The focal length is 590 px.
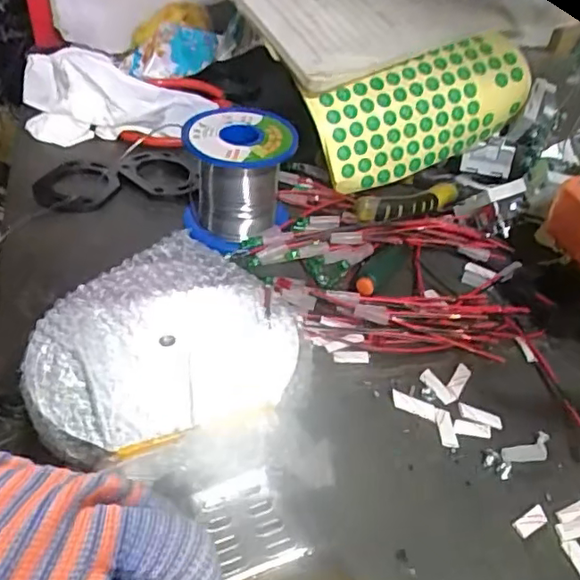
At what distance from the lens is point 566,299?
1.110 ft

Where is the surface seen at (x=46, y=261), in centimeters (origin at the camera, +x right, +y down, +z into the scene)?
(-13.9, -1.7, 34.1)

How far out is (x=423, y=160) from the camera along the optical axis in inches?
16.33

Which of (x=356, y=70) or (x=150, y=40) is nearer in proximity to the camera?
(x=356, y=70)

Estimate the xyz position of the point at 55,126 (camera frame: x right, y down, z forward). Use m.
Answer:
(-0.173, -0.121, 0.442)

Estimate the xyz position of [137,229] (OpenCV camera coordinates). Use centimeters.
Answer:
(-9.4, -3.7, 36.9)

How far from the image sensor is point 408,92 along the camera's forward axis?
0.402 meters

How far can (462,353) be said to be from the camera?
0.312 metres

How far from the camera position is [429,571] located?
22.4cm

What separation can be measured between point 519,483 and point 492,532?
0.029 meters

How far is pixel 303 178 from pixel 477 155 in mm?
131

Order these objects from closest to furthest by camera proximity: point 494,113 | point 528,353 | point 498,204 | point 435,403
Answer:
1. point 435,403
2. point 528,353
3. point 498,204
4. point 494,113

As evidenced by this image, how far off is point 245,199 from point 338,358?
111 millimetres

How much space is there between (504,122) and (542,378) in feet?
0.686

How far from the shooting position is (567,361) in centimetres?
31.6

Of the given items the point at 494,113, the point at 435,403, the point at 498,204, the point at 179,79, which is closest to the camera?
the point at 435,403

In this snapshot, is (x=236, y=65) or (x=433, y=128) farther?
(x=236, y=65)

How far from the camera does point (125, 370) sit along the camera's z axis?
0.835 feet

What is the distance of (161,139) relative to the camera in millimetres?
444

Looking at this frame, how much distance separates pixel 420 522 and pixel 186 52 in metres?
0.433

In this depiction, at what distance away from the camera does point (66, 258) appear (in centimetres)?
34.5

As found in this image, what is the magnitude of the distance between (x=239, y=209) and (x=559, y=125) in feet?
0.812

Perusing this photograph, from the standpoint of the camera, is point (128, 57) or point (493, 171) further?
point (128, 57)
